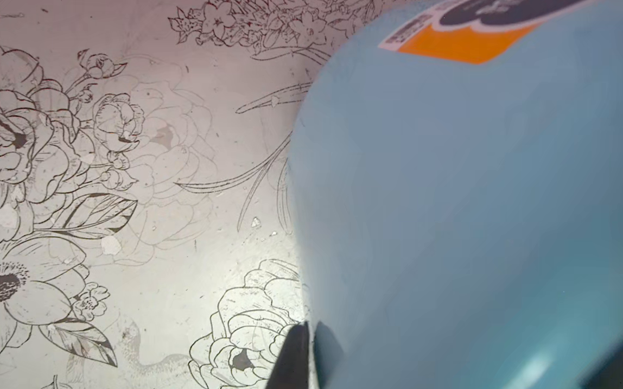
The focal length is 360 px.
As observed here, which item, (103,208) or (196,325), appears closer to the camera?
(103,208)

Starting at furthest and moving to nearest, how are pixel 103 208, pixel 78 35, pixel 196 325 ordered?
pixel 196 325 > pixel 103 208 > pixel 78 35

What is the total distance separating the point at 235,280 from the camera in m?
0.26

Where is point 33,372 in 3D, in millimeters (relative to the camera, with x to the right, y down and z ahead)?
(-172, 102, 256)

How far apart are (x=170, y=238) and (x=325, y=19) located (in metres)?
0.16

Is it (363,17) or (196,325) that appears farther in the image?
(196,325)

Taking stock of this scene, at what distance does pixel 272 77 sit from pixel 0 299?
0.670ft

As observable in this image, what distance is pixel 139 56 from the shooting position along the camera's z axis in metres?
0.21

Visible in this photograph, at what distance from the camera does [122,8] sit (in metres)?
0.20

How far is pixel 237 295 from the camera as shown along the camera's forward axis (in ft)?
0.85

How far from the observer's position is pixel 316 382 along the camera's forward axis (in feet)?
0.28

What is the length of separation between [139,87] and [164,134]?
0.094ft

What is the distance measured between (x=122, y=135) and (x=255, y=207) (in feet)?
0.29

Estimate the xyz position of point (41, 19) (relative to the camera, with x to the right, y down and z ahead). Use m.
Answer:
(-0.145, -0.090, 0.196)

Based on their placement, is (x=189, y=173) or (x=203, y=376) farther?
(x=203, y=376)

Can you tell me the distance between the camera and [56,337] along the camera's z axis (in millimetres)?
251

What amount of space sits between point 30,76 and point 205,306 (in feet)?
0.54

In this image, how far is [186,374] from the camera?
27.0 centimetres

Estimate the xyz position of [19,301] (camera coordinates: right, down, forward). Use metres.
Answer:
(-0.175, 0.058, 0.241)

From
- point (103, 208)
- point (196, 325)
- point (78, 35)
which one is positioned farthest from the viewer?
point (196, 325)

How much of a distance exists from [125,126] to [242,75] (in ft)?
0.24

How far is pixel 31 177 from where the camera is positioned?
0.22 metres

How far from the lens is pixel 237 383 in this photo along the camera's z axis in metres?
0.28
